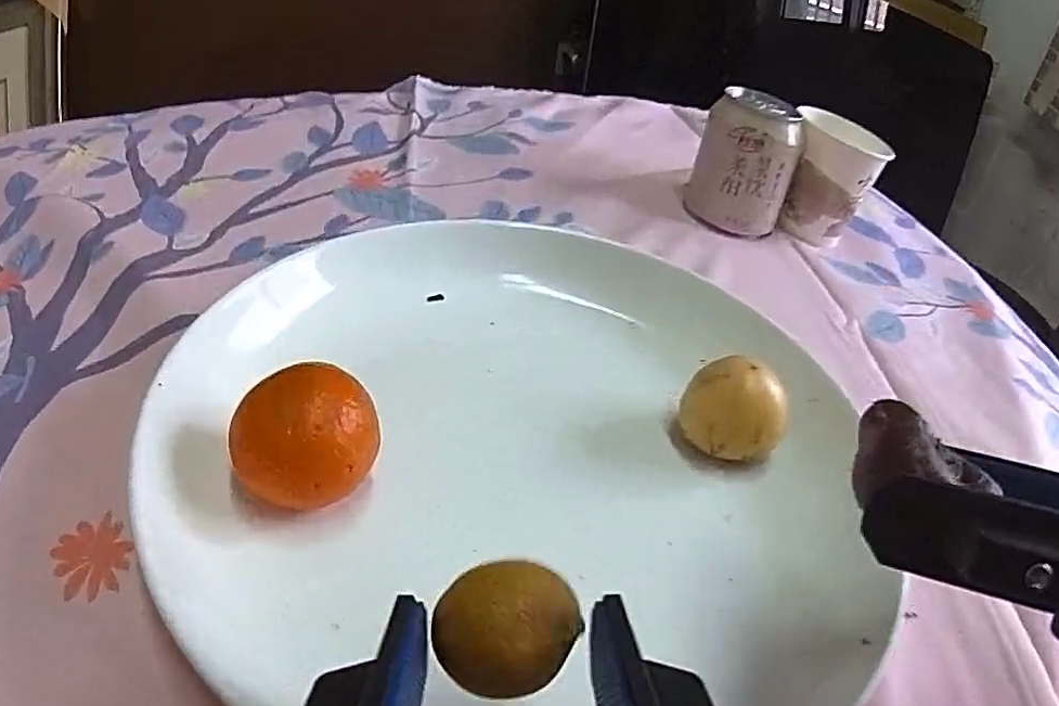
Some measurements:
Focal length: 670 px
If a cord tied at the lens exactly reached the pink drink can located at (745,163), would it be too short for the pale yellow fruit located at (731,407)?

no

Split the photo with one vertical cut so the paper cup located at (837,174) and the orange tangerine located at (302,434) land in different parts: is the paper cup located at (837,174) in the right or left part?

right

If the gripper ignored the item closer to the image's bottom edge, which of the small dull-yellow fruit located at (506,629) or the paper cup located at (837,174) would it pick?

the paper cup

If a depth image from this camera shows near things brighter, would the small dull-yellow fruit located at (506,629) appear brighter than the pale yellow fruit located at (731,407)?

yes

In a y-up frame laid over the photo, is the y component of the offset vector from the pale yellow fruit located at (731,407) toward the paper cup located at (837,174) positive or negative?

positive

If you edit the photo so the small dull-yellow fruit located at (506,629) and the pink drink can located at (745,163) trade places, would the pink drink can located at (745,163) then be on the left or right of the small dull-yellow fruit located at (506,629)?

left

